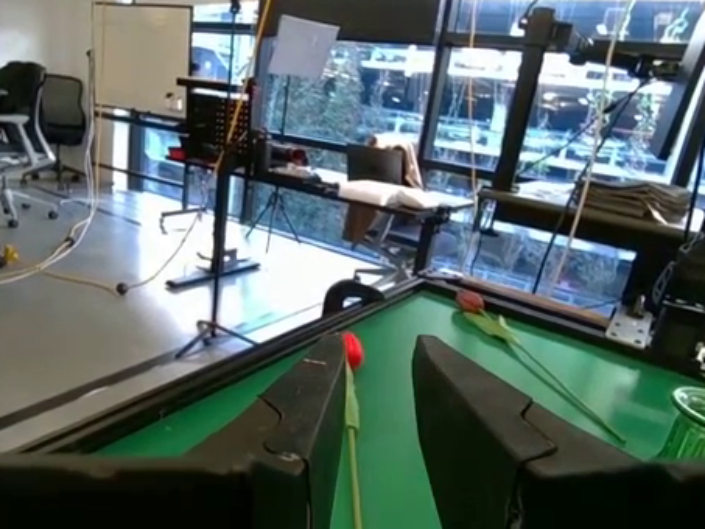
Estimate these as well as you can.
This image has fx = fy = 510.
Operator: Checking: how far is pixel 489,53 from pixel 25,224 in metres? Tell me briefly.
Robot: 3.46 m or so.
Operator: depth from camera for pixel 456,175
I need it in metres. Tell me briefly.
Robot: It's about 3.45 m away.
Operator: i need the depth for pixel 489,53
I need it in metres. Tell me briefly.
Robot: Depth: 3.26 m.
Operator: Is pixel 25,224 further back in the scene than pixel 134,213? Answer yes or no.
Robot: No.
